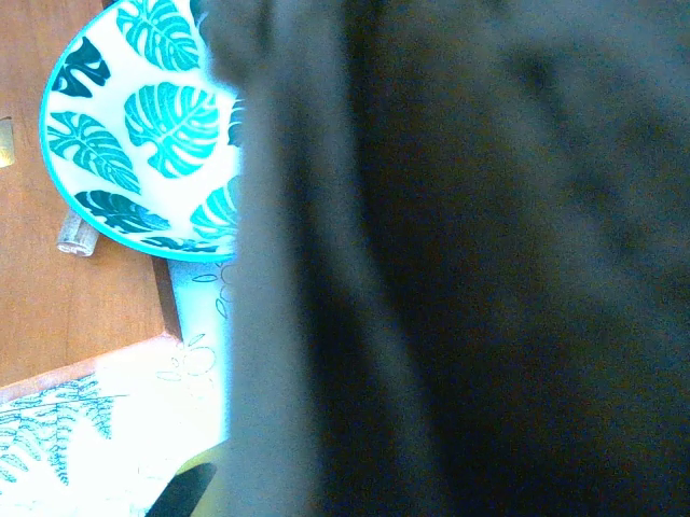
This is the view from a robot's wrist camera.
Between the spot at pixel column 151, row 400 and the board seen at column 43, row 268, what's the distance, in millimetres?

Just about 65 mm.

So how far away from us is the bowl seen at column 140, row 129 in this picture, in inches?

That's 6.8 in.

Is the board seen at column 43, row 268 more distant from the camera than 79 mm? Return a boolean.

True

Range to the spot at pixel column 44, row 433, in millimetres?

156 mm from the camera.

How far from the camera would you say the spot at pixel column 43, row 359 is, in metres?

I'd say 0.148 m.

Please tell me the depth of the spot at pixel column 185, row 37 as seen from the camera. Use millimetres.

173 mm.

